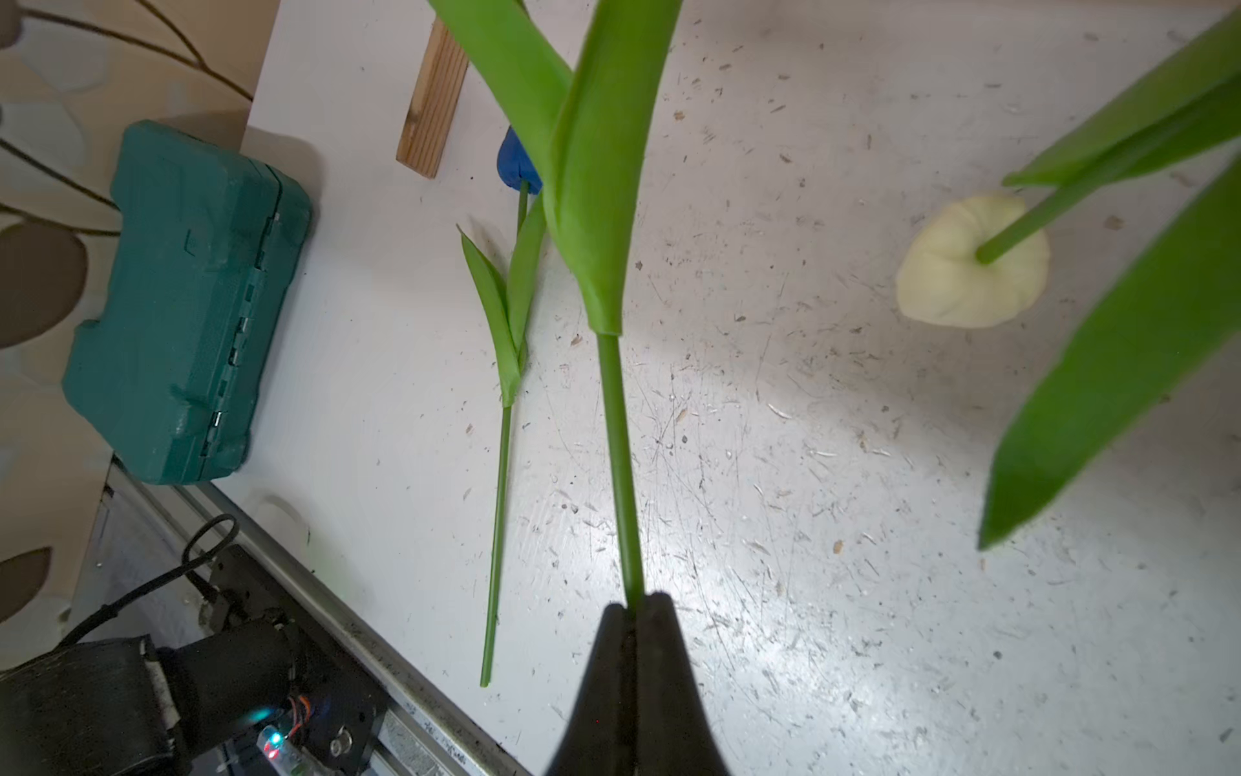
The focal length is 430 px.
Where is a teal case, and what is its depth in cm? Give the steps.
Position in the image: (165, 365)
Endpoints: (135, 474), (224, 150)
Span in the image = √((224 − 135)² + (474 − 150)²) = 336 px
True span ≈ 24.0 cm
Distance from the camera = focal length × true span / span in the image = 430 × 24.0 / 336 = 30.7 cm
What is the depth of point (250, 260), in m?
0.330
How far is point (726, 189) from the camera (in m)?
0.233
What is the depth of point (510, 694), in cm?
26.4
